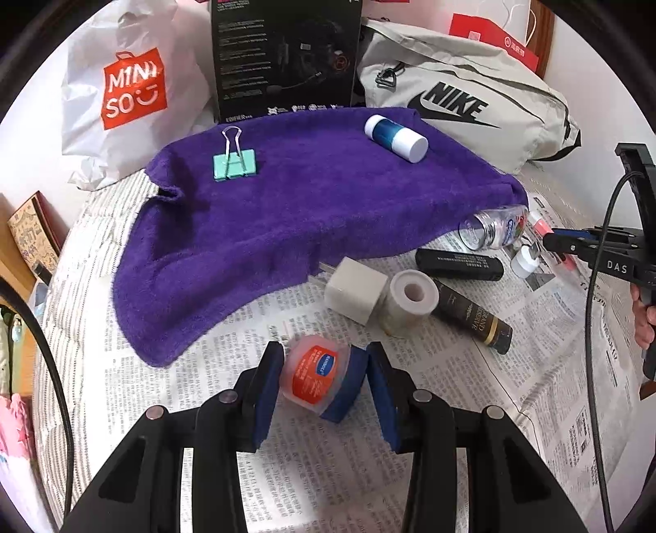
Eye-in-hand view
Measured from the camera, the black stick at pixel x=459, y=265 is 0.16 m away.
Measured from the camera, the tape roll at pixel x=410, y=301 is 0.13 m away.
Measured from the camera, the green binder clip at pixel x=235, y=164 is 0.22 m away.
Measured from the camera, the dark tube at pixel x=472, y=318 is 0.14 m away.
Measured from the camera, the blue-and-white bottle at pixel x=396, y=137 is 0.24 m away.
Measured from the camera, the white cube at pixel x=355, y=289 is 0.14 m away.
